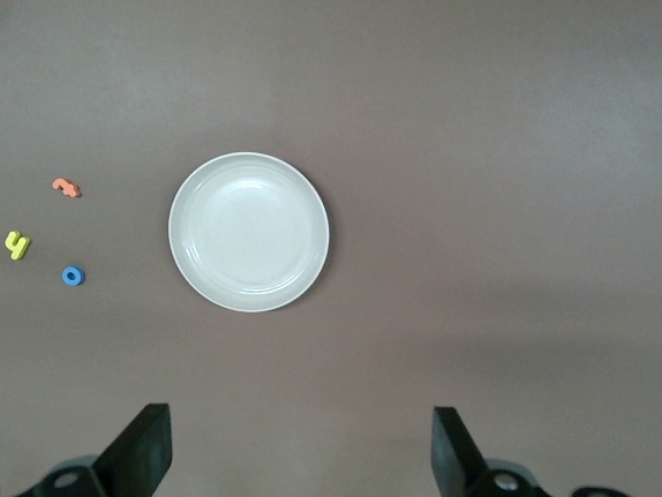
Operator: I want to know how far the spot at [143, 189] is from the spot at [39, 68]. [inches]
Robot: Approximately 7.5 in.
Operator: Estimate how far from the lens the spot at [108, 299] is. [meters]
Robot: Depth: 0.600 m.
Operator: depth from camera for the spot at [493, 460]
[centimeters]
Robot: 58.4 cm, roughly.
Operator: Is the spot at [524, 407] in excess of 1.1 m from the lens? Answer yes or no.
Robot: no
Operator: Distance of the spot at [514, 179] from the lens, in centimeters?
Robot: Somewhere near 54.7 cm.
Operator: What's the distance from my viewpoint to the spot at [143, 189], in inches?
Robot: Close to 22.5 in.
